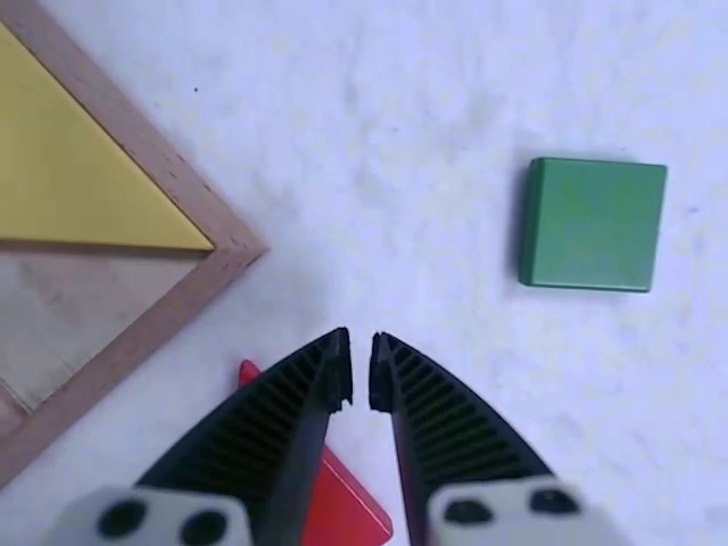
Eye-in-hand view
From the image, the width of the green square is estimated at 3.5 cm.
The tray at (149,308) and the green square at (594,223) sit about 12.4 cm from each other.
